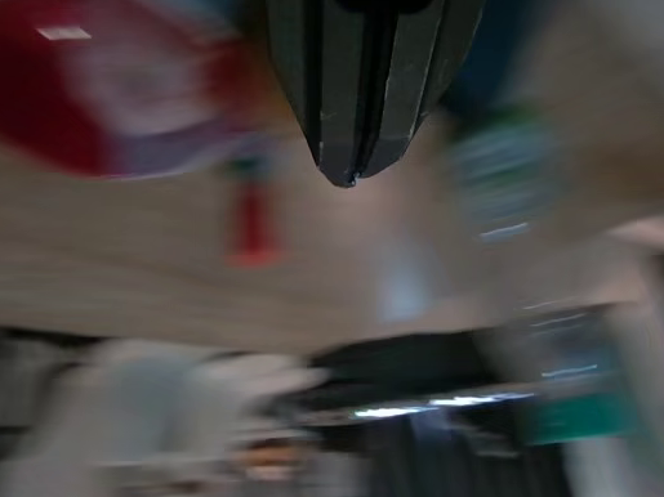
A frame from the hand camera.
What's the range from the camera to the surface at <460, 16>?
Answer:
Around 6.9 cm.
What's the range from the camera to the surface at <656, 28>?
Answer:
Around 28.8 cm.
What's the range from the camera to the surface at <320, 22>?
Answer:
Around 6.7 cm.
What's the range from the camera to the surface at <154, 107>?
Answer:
Around 21.3 cm.
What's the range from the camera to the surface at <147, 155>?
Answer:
Around 22.9 cm.
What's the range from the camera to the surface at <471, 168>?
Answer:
Around 31.9 cm.
